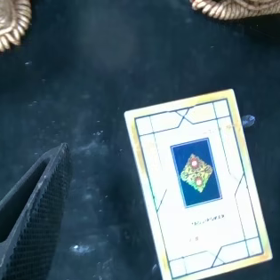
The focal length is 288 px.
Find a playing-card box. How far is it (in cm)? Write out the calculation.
Pixel: (197, 185)
Opposite edges: (178, 100), (219, 274)
Size in pixels = √((219 − 178)² + (274 − 100)²) = 179 px
Real size ≈ 9.7 cm
Distance = focal length × real size / size in pixels = 288 × 9.7 / 179 = 15.6 cm
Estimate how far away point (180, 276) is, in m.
0.151
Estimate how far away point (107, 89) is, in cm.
16.4
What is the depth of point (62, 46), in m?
0.163
